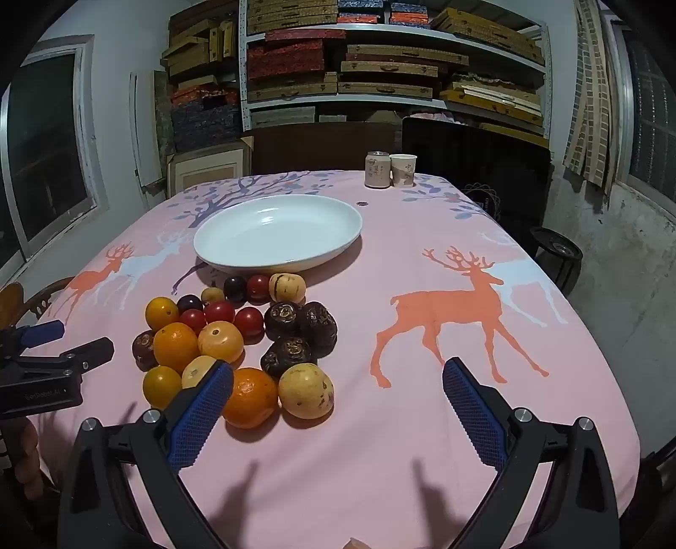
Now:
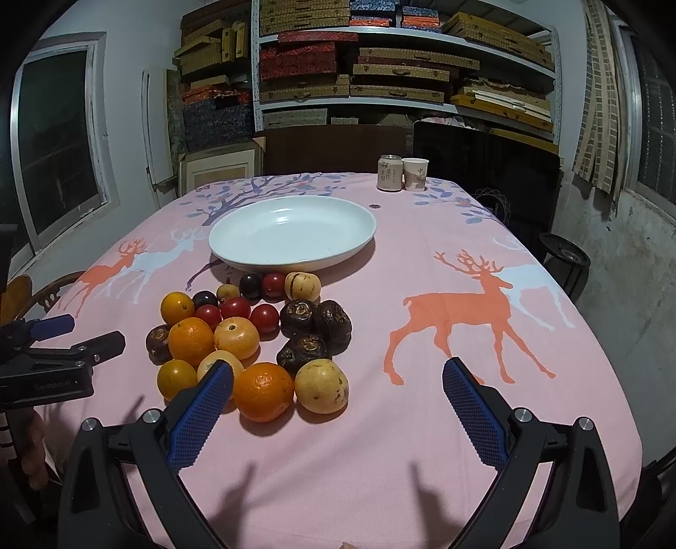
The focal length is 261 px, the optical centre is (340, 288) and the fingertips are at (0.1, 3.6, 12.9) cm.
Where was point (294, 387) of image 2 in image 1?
[277, 392]
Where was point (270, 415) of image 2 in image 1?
[253, 422]
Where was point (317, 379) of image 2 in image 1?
[300, 385]
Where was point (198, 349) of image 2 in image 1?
[182, 355]
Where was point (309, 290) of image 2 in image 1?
[294, 292]
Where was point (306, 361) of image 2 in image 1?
[290, 365]
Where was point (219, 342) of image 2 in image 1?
[202, 347]
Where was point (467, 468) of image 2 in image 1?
[458, 470]
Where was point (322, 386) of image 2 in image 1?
[305, 392]
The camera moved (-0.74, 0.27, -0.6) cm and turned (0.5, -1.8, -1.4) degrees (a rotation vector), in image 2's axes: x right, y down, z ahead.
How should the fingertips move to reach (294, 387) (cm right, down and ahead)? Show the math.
In image 1: (277, 392)
Lens distortion: too large to triangulate
Estimated depth: about 17.6 cm
Right of the camera: about -3.3 cm
Down from the camera: about 7.1 cm
Offset = (right, down, depth) - fingertips = (-3.3, 7.1, 17.6) - (0.1, 3.6, 12.9) = (-3.4, 3.5, 4.7) cm
Between the fingers? no
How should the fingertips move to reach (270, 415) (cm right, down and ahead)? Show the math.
In image 1: (253, 422)
Lens distortion: too large to triangulate
Estimated depth: about 16.0 cm
Right of the camera: about -4.8 cm
Down from the camera: about 8.8 cm
Offset = (right, down, depth) - fingertips = (-4.8, 8.8, 16.0) - (0.1, 3.6, 12.9) = (-4.9, 5.2, 3.1) cm
Between the fingers? no
